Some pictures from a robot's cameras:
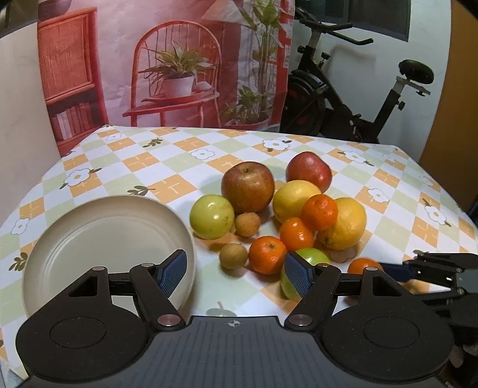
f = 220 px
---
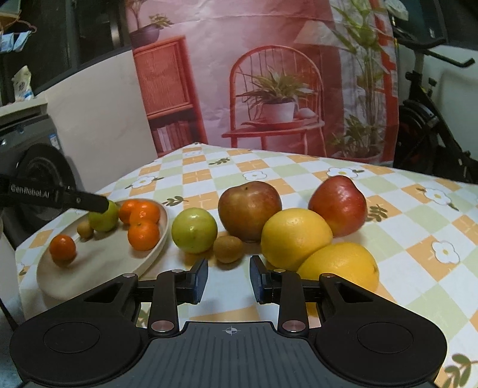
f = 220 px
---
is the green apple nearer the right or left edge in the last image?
left
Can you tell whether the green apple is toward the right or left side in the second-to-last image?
right
